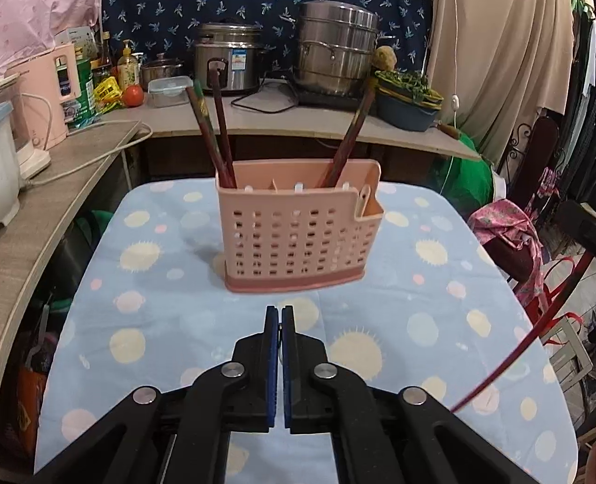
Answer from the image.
(1) How far are the rice cooker at <228, 59> and the spot at pixel <163, 49> from each other, in mm?
Solution: 455 millimeters
(2) The steel steamer pot at <337, 49> or the blue planet-print cloth at <168, 310>, farther from camera?
Solution: the steel steamer pot
(3) Need the closer of the pink perforated utensil holder at <296, 226> and the rice cooker at <228, 59> to the camera.
Solution: the pink perforated utensil holder
(4) Camera distance of the spot at pixel <320, 254>, in mm?
Solution: 330 millimeters
(5) In terms of distance to the camera, which is greater: the spot at pixel <480, 427> or the spot at pixel <82, 187>?
Solution: the spot at pixel <82, 187>
(6) Estimate depth: the spot at pixel <163, 49>. Measure in mm.
Solution: 924 millimeters
(7) Please compute the straight-line distance between the pink perforated utensil holder at <296, 226> and the steel steamer pot at <337, 49>. Measure in mm.
Solution: 729 millimeters
